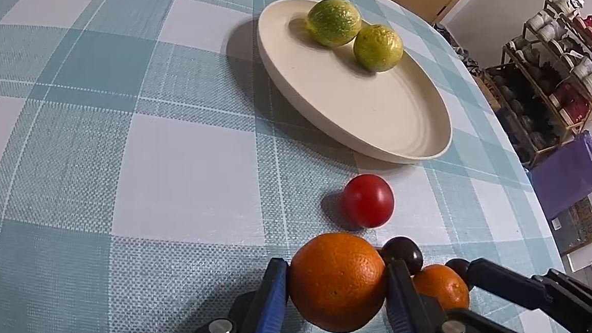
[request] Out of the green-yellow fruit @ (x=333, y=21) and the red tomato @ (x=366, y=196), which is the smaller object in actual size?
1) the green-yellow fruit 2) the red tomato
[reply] 2
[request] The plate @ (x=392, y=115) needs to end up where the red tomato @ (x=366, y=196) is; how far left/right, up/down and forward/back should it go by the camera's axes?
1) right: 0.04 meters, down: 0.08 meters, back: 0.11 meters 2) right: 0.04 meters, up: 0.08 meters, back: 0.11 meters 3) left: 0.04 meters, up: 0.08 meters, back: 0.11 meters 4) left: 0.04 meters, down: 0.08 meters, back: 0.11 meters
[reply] 4
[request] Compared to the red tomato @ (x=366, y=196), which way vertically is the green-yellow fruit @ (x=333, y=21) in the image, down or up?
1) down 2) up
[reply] 2
